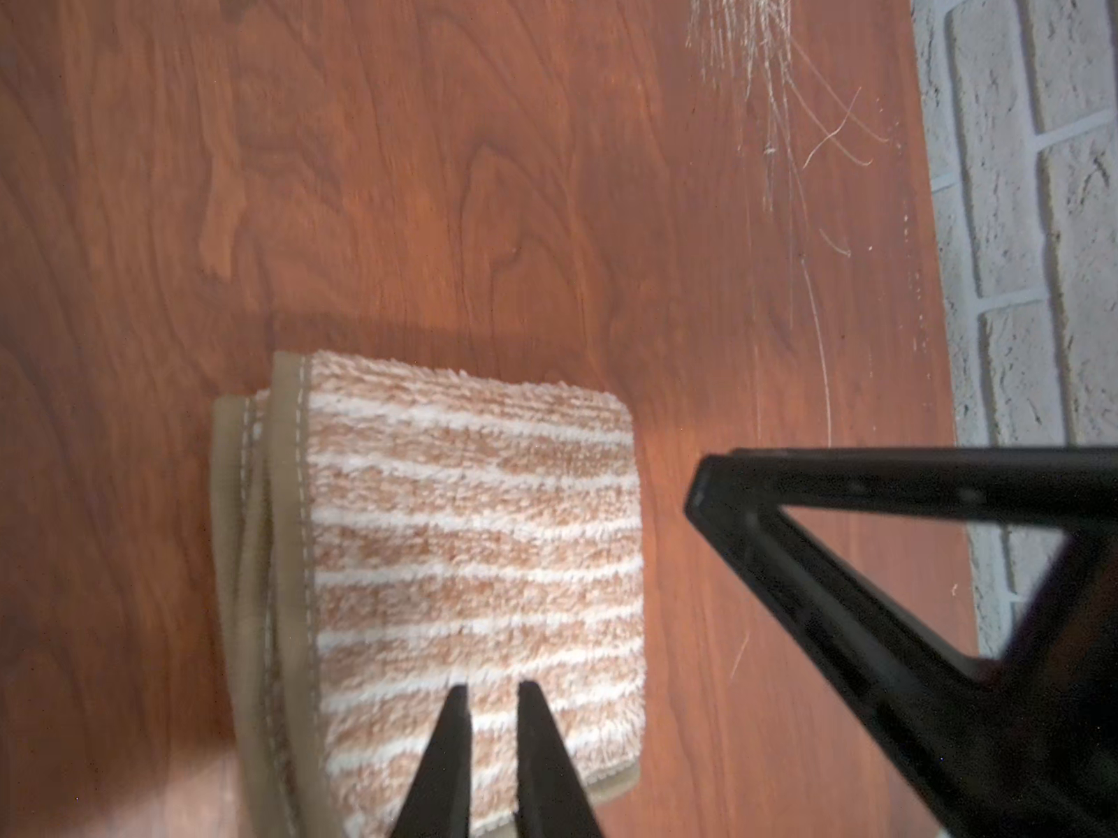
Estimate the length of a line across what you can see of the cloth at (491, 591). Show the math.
True size ≈ 12.4 cm
Endpoints: (218, 598), (641, 588)
Apparent size = √((641 − 218)² + (598 − 588)²) = 423 px
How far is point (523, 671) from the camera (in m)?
0.13
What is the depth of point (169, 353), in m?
0.11
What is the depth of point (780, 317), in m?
0.26
